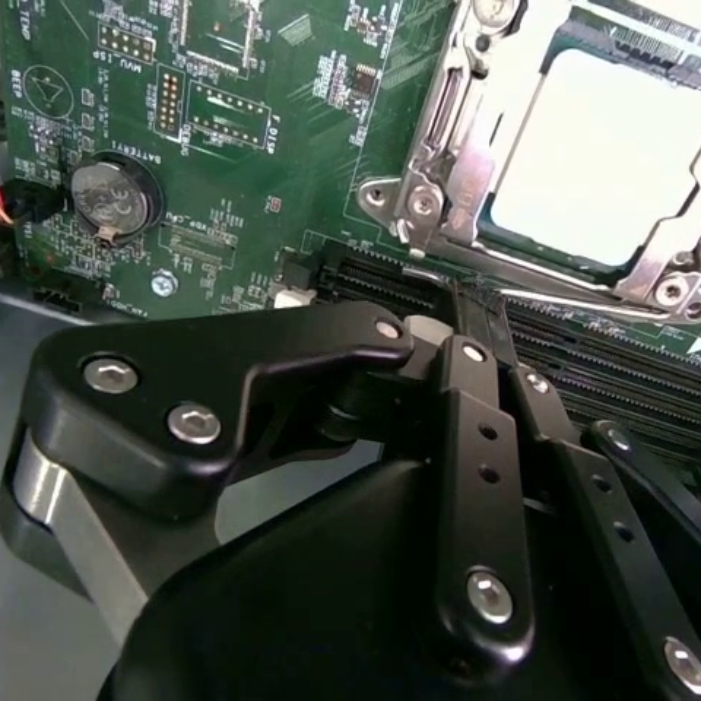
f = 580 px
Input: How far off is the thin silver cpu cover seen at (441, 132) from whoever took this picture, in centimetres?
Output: 13.4 cm
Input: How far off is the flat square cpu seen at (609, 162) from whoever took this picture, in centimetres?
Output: 13.4 cm
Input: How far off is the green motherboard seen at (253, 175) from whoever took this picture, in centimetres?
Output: 15.1 cm
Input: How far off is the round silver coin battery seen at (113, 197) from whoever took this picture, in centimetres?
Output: 15.0 cm
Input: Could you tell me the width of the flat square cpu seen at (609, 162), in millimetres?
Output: 43 mm
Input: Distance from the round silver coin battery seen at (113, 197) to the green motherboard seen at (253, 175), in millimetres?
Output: 37 mm
